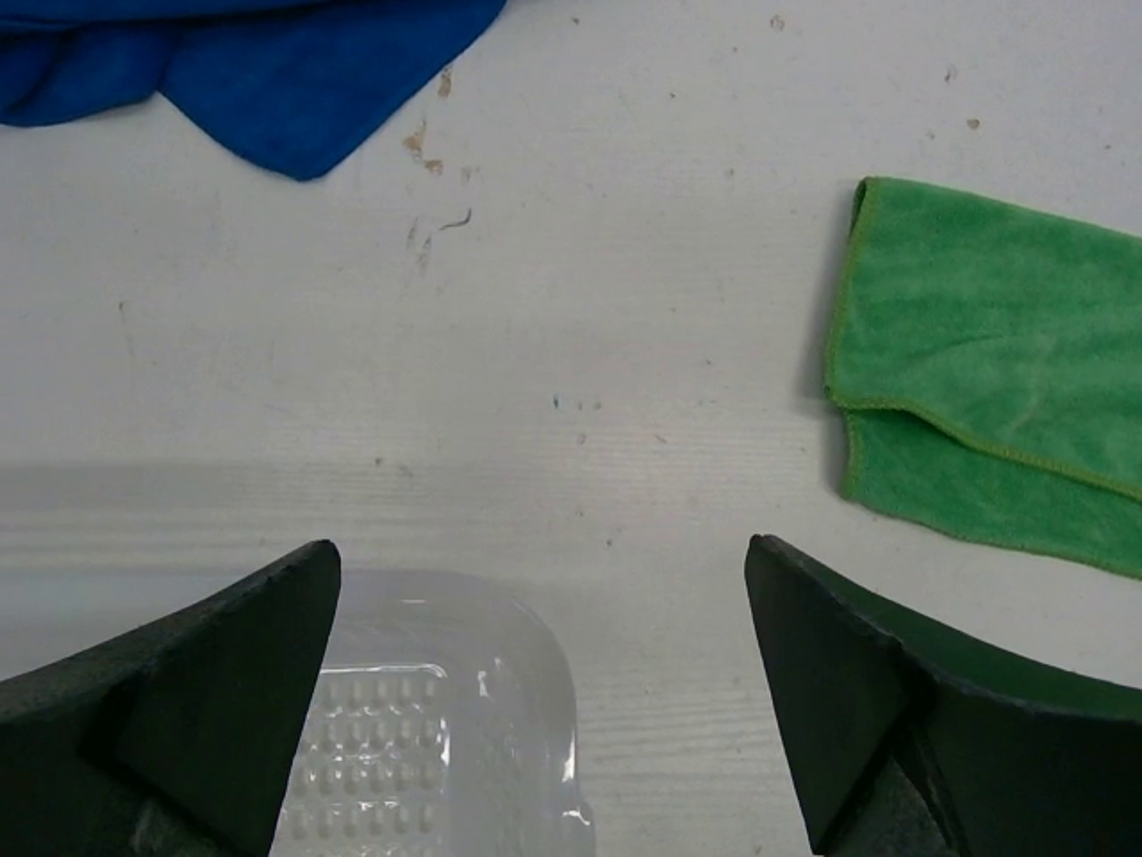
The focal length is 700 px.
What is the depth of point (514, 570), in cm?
28.6
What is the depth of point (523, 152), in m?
0.31
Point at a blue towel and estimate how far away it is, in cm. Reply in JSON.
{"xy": [288, 81], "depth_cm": 30.1}
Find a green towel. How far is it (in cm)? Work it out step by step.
Location: (985, 357)
Edge pixels: (969, 539), (1031, 211)
Apparent span = √((1031 - 969)² + (539 - 211)²) = 334 px
Physical span ≈ 15.9 cm
Depth = focal length × physical span / apparent span = 700 × 15.9 / 334 = 33.3 cm
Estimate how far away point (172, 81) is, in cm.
29.5
